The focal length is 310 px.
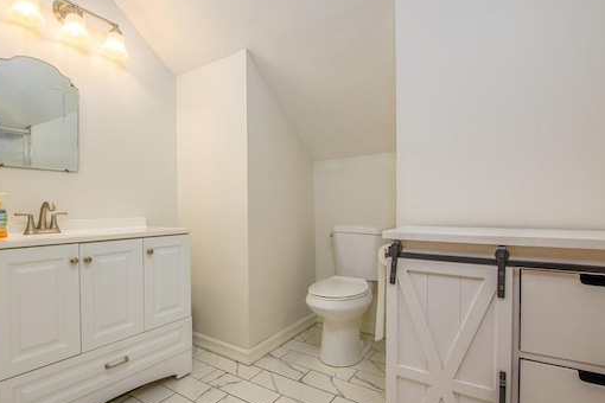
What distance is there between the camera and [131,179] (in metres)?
1.95

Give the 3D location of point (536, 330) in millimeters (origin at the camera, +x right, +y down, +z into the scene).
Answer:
(697, 384, 970)

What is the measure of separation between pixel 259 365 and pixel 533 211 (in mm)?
1634

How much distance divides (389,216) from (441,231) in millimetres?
1149

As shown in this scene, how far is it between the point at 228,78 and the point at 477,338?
187 centimetres

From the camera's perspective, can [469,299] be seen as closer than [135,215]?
Yes

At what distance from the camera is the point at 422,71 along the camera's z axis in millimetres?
1453

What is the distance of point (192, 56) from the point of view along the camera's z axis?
203cm

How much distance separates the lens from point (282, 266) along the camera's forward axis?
2223mm

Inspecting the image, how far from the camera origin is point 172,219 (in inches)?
87.4

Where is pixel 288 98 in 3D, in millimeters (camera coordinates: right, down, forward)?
(-103, -719, 2143)

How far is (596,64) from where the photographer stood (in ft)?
3.86

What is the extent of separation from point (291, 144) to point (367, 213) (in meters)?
0.79

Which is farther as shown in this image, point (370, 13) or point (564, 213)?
point (370, 13)

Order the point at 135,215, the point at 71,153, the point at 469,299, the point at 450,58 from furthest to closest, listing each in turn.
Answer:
the point at 135,215 → the point at 71,153 → the point at 450,58 → the point at 469,299

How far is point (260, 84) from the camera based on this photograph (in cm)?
201

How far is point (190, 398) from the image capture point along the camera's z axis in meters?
1.53

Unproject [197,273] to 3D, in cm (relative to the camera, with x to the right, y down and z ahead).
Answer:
(-75, 50, 215)

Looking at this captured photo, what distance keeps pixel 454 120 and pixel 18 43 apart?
7.03 feet

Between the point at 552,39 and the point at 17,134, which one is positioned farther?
the point at 17,134

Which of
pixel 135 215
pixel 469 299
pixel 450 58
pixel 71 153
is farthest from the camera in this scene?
pixel 135 215

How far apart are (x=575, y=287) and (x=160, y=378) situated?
181 centimetres

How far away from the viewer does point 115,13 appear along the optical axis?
1864 mm
